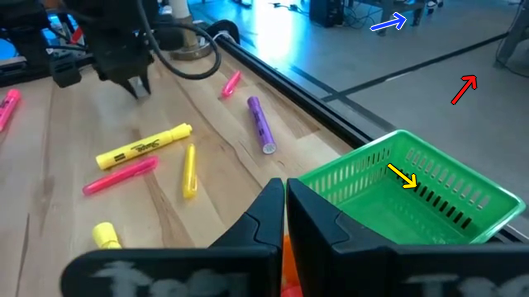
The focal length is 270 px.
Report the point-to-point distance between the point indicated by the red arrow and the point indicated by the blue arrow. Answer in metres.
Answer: Roughly 1.60 metres
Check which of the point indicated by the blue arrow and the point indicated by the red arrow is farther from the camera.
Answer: The point indicated by the blue arrow
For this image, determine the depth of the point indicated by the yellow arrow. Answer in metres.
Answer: Roughly 0.27 metres
